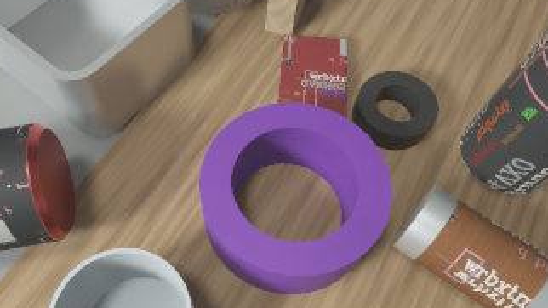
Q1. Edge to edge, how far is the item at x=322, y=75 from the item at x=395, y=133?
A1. Approx. 6mm.

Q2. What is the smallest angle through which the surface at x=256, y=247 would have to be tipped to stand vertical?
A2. Approx. 90 degrees.

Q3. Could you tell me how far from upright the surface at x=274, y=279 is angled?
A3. Approx. 1 degree.

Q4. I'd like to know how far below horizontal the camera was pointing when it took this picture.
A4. Approx. 60 degrees.

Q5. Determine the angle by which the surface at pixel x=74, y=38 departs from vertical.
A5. Approx. 90 degrees.

